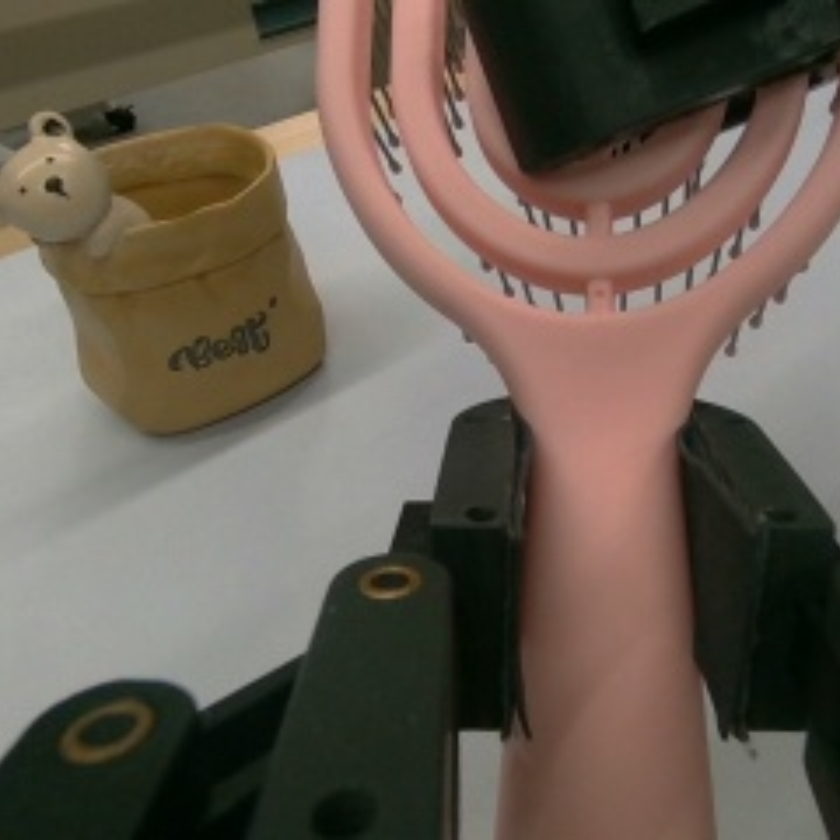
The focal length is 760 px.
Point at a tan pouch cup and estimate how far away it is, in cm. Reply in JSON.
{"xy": [194, 306], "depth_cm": 23.4}
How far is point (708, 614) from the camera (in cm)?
8.4
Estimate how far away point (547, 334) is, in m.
0.089
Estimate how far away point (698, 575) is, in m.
0.088
